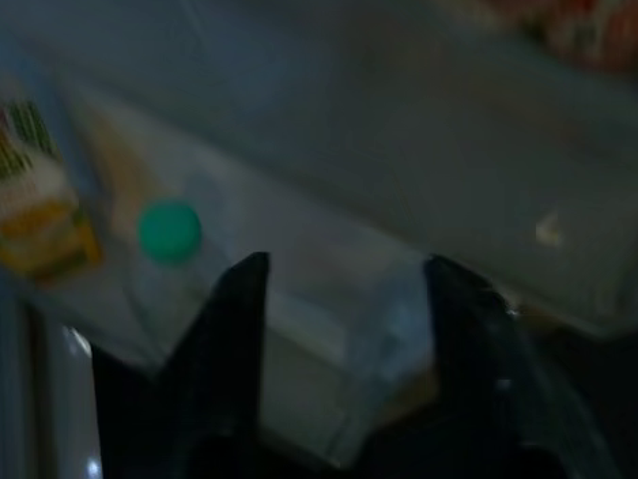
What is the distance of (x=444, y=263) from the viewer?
9.7 cm

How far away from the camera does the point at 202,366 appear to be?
0.253ft

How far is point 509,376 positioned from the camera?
0.241 ft

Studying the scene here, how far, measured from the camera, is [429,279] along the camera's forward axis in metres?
0.10

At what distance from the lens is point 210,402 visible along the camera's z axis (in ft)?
0.23

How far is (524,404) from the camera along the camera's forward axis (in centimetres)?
7.1

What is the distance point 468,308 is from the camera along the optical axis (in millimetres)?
83

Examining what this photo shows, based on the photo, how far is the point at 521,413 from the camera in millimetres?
71

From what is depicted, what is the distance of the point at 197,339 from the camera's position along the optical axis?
0.08 m
